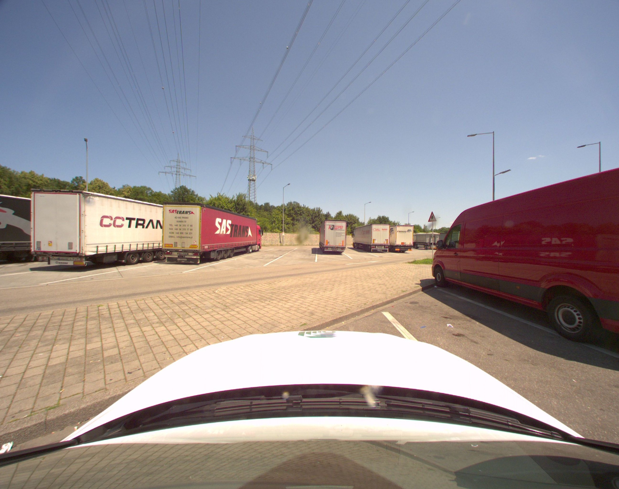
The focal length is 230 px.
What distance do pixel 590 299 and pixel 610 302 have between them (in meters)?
0.25

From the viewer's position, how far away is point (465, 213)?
667cm

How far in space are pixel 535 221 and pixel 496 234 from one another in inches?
39.5

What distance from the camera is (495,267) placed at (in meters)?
5.23

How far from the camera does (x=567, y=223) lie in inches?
144

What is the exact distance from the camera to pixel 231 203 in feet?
147

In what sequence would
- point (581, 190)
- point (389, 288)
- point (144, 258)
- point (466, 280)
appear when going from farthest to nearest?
point (144, 258)
point (389, 288)
point (466, 280)
point (581, 190)

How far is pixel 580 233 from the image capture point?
11.4ft

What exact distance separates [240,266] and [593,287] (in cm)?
1485

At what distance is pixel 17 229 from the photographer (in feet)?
45.3

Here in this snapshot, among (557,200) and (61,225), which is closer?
(557,200)

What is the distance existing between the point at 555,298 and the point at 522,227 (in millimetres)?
1413

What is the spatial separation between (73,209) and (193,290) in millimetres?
9443

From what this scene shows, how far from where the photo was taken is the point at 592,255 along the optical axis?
10.7ft

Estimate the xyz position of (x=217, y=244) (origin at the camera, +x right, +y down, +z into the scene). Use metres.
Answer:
(-7.31, 0.13, 17.60)

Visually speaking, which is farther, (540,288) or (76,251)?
(76,251)

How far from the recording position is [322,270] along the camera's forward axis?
1240 centimetres

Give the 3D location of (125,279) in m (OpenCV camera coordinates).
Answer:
(-8.01, 1.55, 9.87)

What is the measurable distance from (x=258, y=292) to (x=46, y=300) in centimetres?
554

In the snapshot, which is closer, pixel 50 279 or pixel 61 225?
pixel 50 279

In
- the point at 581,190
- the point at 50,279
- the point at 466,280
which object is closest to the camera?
the point at 581,190

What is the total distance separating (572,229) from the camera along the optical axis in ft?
11.8

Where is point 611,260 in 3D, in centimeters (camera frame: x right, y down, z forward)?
(393, 22, 306)
